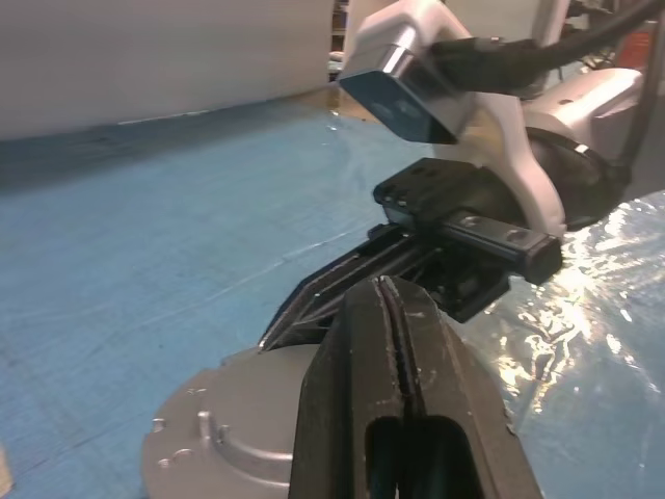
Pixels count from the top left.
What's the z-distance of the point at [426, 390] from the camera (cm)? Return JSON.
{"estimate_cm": 6.3}

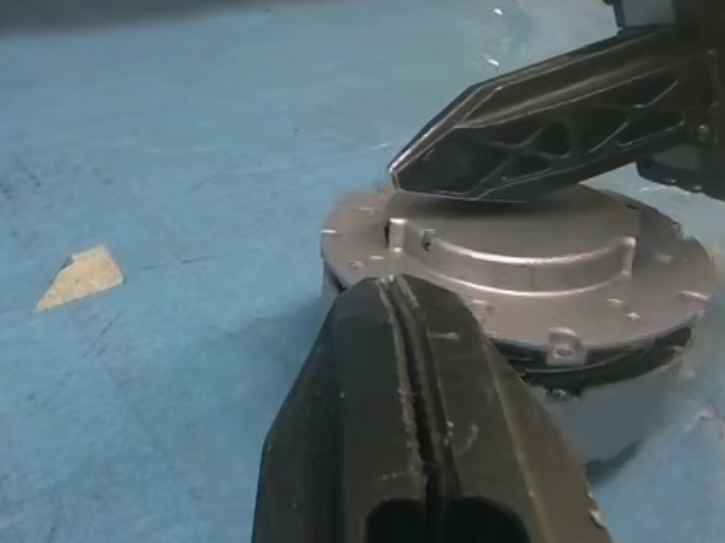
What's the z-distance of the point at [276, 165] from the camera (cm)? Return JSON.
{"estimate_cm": 28.3}

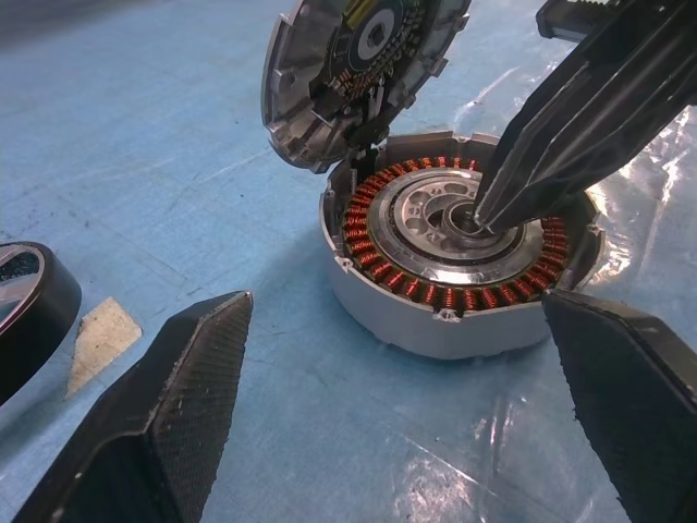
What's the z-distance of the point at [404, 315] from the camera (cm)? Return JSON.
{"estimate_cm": 12.0}

